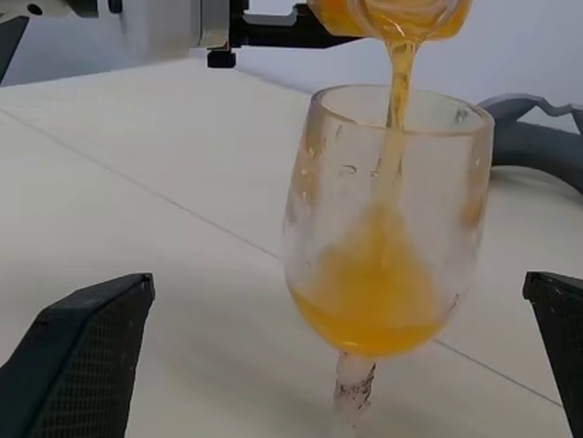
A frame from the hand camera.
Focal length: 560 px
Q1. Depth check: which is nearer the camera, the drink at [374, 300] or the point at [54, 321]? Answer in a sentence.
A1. The point at [54, 321] is nearer.

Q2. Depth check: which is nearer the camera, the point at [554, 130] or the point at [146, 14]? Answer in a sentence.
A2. The point at [146, 14] is nearer.

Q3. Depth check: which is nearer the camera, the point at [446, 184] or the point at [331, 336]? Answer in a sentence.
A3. The point at [446, 184] is nearer.

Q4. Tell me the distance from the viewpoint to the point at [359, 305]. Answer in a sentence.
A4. It's about 18.3 centimetres away.

